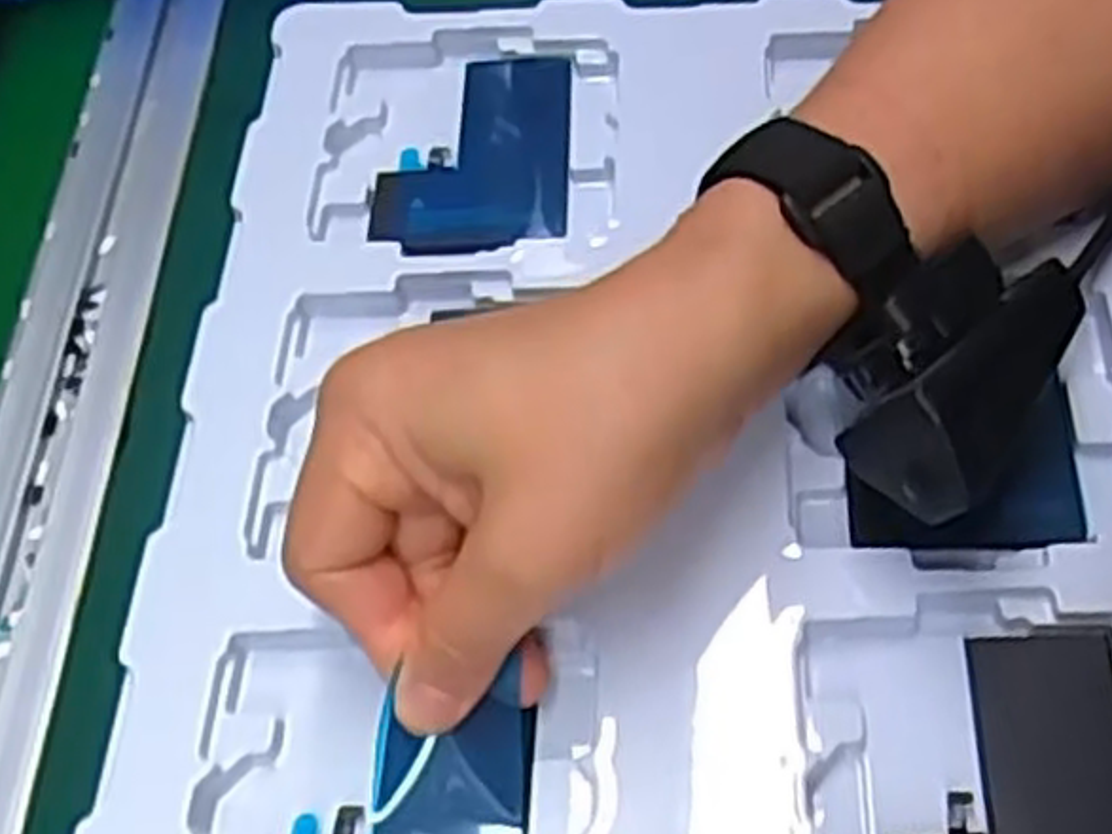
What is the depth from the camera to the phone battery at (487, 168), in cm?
41.0
